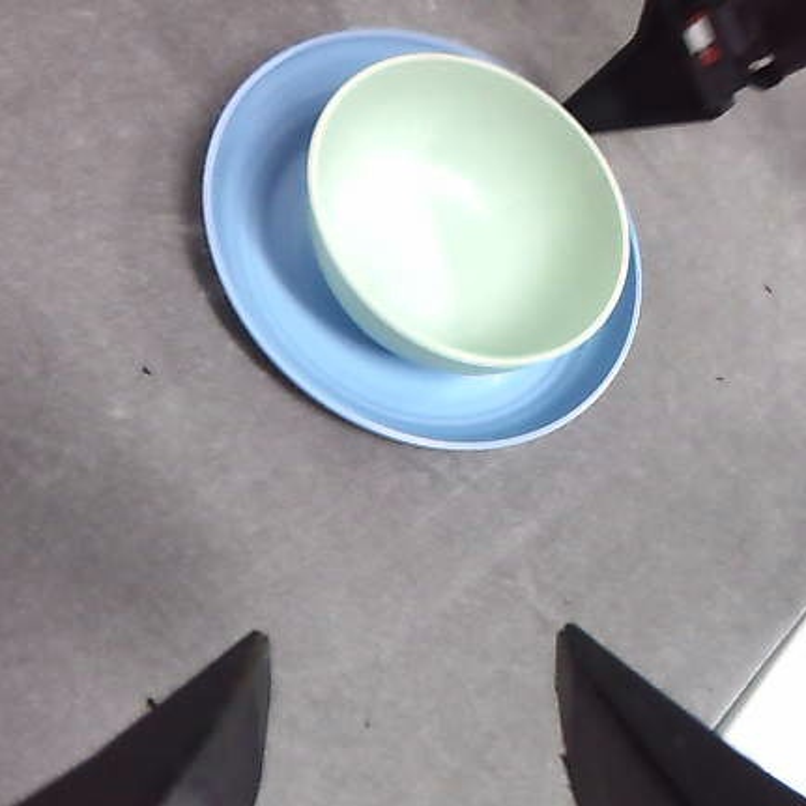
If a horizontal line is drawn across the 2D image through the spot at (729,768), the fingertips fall above it.
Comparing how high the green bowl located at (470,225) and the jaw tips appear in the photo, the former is higher.
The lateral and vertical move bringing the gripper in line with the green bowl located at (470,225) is 0.025m to the right and 0.028m up.
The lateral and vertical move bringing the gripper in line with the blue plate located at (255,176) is 0.069m to the left and 0.053m up.
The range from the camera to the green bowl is 0.417m.
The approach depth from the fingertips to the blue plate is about 0.275m.
